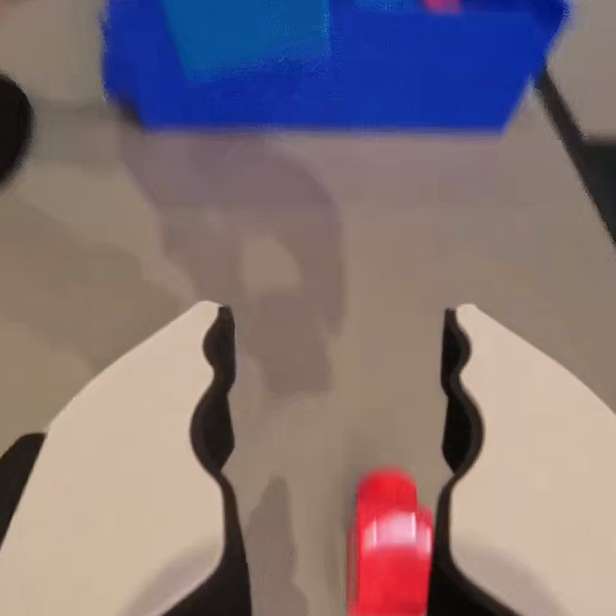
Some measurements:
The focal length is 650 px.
1. What's the depth of the small red block @ (388, 545) in this frame? [m]
0.245 meters
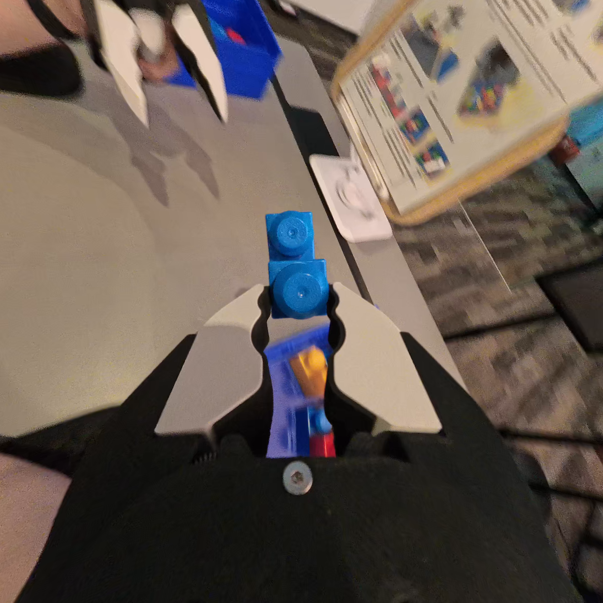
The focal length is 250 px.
2. What's the depth of the blue two-block steps @ (295, 261) in this frame? [m]
0.131 meters
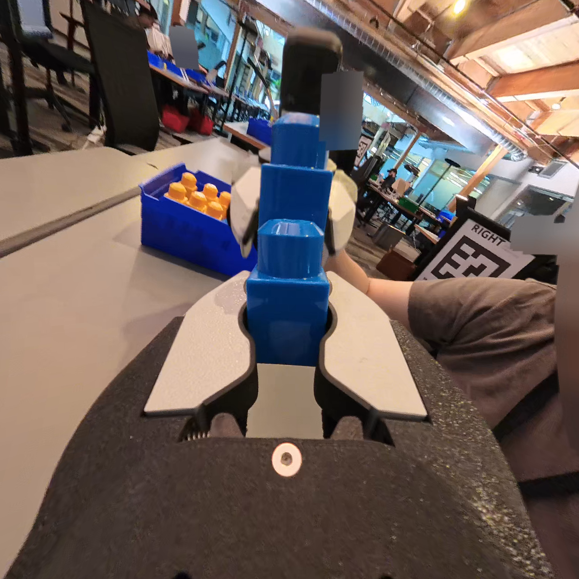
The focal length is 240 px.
3. What's the depth of point (53, 378) in this frame? [m]
0.220 meters
